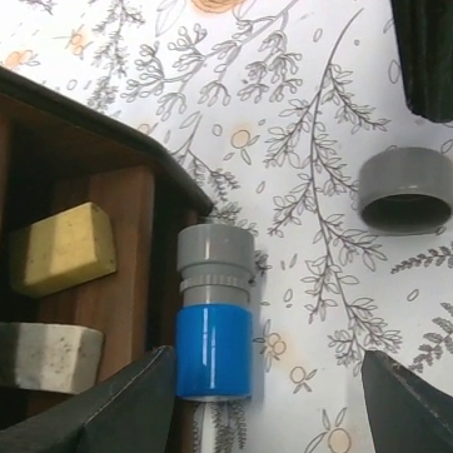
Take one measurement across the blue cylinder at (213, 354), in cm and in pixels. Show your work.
Actual size: about 3.2 cm
Edge pixels: (213, 304), (213, 399)
Size in pixels = 399 - 304 = 95 px
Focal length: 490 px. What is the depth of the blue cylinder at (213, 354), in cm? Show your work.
Depth = focal length * actual size / size in pixels = 490 * 3.2 / 95 = 16.5 cm
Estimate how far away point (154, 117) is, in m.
0.239
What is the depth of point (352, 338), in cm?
17.7
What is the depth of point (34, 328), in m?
0.151
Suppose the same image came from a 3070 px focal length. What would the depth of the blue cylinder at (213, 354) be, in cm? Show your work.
Depth = focal length * actual size / size in pixels = 3070 * 3.2 / 95 = 103.4 cm
